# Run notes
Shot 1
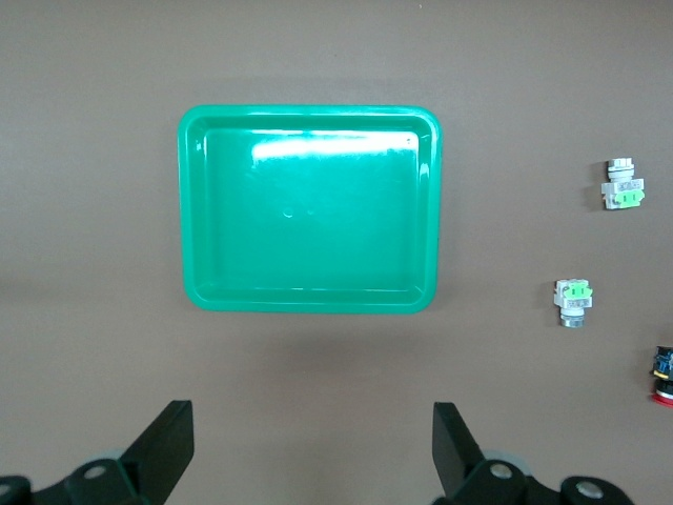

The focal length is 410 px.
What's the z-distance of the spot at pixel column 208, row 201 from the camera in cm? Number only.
54.3
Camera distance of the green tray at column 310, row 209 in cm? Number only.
54.5
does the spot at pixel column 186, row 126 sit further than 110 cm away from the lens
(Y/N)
N
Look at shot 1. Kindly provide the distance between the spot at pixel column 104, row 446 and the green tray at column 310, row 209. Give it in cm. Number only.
46.6
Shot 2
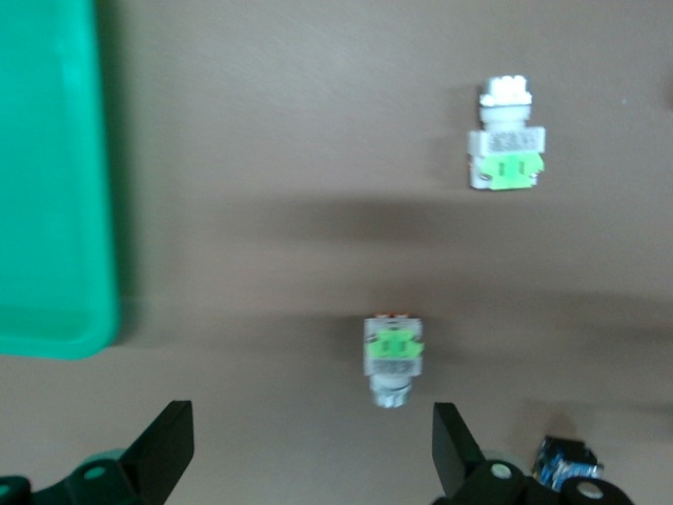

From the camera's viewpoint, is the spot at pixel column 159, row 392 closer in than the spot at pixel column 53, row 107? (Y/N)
N
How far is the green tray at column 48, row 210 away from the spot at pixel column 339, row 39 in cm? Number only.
22.7
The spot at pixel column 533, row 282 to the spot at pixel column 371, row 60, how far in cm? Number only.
18.3
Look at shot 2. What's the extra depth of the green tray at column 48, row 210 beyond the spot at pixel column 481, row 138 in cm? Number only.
4.3
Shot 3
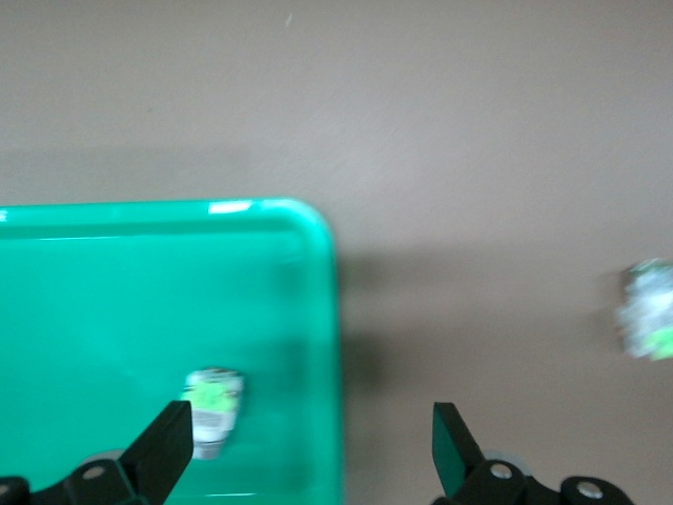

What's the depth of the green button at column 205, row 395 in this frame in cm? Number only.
29.2
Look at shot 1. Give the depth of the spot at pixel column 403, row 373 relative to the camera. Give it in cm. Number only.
57.4
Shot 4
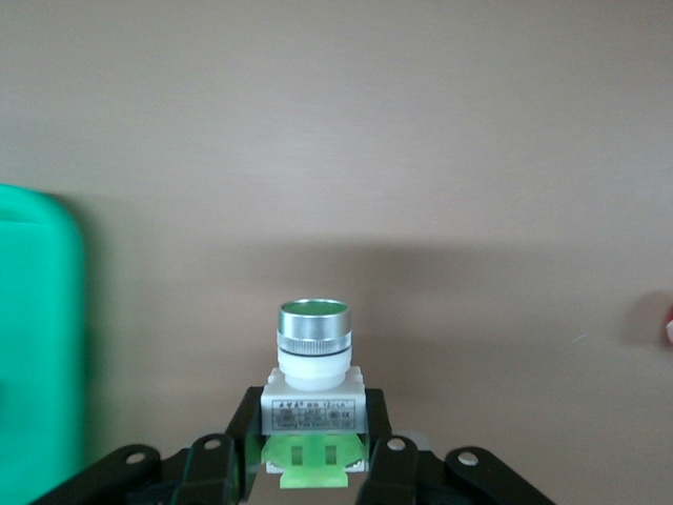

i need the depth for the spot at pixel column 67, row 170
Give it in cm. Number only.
25.5
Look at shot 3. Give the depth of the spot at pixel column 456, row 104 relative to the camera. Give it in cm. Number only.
29.3
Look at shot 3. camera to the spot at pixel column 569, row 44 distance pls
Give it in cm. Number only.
28.8
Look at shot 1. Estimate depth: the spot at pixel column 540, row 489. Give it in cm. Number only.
10.4
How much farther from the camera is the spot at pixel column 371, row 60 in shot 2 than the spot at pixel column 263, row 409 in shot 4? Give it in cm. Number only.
10.1
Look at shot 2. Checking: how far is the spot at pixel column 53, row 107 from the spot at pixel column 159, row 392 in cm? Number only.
21.4
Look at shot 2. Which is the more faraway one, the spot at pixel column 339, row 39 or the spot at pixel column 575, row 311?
spot at pixel column 575, row 311
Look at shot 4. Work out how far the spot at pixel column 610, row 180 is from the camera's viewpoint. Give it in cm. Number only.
24.7
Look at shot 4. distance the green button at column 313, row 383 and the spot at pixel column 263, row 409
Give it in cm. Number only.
2.0
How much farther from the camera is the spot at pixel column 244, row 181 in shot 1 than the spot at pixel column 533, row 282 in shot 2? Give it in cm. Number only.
25.8
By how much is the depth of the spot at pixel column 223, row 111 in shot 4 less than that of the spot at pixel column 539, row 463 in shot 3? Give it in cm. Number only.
7.6
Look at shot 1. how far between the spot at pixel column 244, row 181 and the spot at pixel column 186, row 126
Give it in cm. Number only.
9.7
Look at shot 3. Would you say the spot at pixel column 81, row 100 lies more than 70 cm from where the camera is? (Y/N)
N
